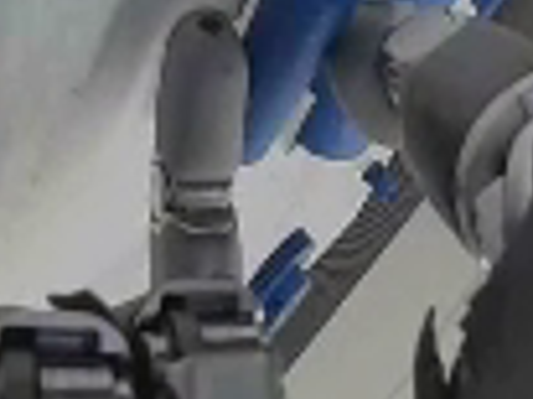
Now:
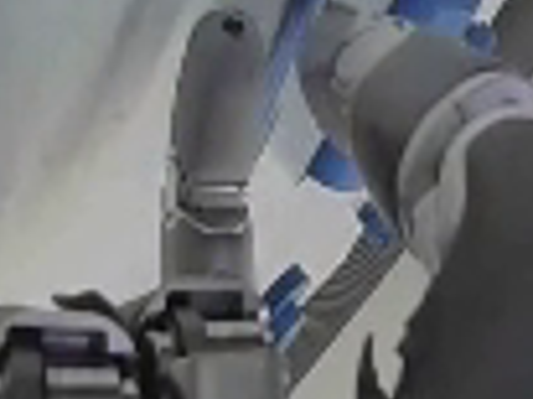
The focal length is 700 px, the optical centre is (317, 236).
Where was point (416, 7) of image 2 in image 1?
out of view
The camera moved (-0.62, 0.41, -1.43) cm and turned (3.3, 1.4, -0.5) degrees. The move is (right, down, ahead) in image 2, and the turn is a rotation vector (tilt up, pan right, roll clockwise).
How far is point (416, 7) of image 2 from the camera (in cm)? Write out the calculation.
In image 1: out of view, so can't triangulate
Estimated depth ~ 15.4 cm
